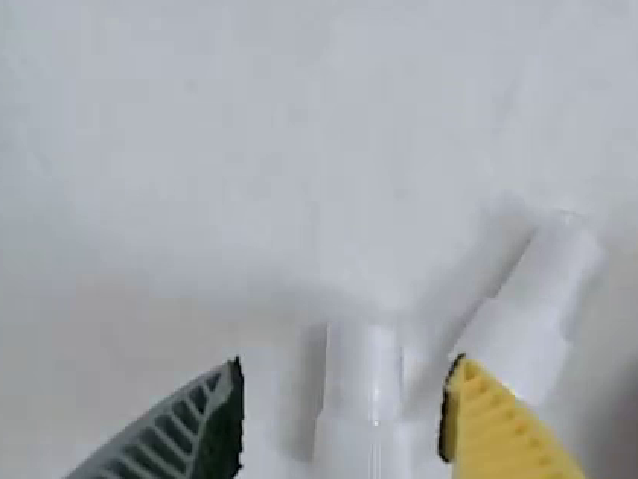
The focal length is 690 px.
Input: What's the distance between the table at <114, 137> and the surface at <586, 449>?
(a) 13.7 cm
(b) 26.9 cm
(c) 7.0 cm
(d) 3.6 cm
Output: a
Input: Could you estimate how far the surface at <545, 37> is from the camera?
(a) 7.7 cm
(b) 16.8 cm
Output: b
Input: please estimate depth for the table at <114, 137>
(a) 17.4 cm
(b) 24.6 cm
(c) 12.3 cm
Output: a
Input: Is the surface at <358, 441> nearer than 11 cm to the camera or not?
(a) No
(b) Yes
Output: a
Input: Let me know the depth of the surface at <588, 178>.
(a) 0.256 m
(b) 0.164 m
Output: b
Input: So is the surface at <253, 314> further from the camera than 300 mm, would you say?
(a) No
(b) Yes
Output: a
